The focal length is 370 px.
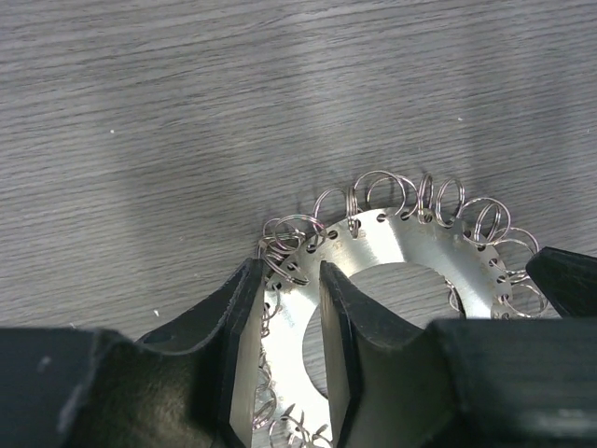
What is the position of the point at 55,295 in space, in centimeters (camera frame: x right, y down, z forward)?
(-10.1, 2.9, 15.0)

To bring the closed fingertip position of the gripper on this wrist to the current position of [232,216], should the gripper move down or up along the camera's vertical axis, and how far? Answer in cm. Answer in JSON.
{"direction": "up", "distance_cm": 2.2}

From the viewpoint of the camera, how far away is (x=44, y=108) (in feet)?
0.433

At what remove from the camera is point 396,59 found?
0.494 feet

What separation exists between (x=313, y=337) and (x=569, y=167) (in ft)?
0.498

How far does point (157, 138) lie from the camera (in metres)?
0.142

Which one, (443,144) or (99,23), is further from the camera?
(443,144)

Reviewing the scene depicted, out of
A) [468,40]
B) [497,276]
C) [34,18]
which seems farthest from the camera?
[497,276]

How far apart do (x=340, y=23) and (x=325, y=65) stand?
0.017 metres

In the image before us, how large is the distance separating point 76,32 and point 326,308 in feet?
0.422

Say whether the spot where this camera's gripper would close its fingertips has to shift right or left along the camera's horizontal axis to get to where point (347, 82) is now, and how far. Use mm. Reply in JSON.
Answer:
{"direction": "right", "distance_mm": 23}

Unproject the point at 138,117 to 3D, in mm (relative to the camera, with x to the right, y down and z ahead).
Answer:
(-61, -41, 139)

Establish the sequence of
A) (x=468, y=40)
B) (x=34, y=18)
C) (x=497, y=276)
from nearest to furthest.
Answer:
(x=34, y=18)
(x=468, y=40)
(x=497, y=276)

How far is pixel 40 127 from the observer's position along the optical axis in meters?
0.133

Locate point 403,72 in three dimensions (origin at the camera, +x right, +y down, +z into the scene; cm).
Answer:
(4.4, -6.4, 15.2)

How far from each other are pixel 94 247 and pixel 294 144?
3.62 inches

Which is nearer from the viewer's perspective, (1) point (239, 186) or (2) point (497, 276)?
(1) point (239, 186)

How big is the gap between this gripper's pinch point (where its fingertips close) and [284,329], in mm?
39

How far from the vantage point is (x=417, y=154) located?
0.163 meters

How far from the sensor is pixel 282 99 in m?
0.147

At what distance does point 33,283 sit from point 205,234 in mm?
72

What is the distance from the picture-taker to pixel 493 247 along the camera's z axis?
184 mm

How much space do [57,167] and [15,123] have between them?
0.020m

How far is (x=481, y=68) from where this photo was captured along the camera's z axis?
15.8cm

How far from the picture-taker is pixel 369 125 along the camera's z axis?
0.511ft

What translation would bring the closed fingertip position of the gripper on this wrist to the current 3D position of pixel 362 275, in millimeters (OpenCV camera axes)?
(33, 5, 25)

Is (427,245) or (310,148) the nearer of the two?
(310,148)
